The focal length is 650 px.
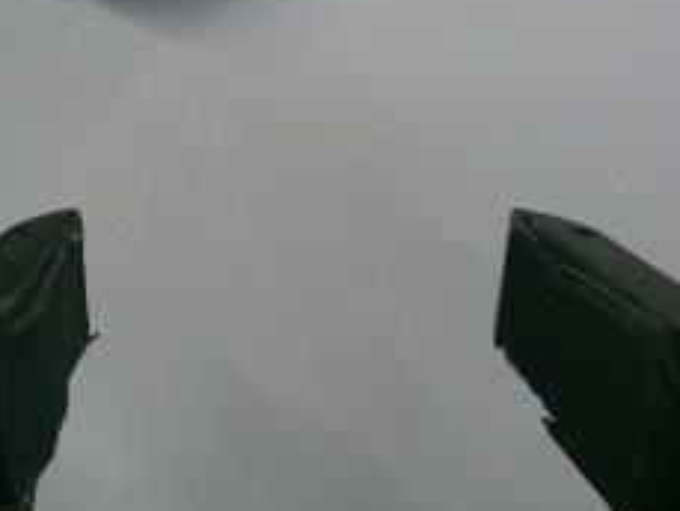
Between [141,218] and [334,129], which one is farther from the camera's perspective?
[334,129]

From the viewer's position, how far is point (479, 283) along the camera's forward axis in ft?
0.64

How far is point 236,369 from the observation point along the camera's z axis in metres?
0.17

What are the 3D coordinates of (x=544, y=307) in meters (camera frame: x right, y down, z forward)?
(0.027, 0.007, 0.093)

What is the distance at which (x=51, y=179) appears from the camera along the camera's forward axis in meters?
0.19

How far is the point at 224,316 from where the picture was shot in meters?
0.18

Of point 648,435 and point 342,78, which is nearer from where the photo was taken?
point 648,435

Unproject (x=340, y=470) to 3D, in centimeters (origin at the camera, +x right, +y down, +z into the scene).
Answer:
(-0.1, 5.2, 16.2)

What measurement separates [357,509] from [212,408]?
1.66 inches

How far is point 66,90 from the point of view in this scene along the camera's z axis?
0.694 ft

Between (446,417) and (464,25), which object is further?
(464,25)

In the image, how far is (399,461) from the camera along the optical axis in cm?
16.5

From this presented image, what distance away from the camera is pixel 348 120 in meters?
0.22

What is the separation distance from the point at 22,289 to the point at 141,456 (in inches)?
3.81

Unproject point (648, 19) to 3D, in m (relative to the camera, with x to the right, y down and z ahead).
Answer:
(0.119, -0.092, 0.266)

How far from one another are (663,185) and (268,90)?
5.18 inches

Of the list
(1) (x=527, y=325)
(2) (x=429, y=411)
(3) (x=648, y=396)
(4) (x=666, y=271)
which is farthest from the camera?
(4) (x=666, y=271)

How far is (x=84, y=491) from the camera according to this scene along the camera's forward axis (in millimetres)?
150

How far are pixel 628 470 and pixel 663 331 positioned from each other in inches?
0.67

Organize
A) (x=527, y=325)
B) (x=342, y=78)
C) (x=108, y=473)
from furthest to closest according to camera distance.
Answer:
(x=342, y=78)
(x=108, y=473)
(x=527, y=325)

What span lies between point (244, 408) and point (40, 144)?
0.363 ft

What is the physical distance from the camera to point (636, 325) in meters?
0.08

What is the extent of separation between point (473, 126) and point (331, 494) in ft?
0.43
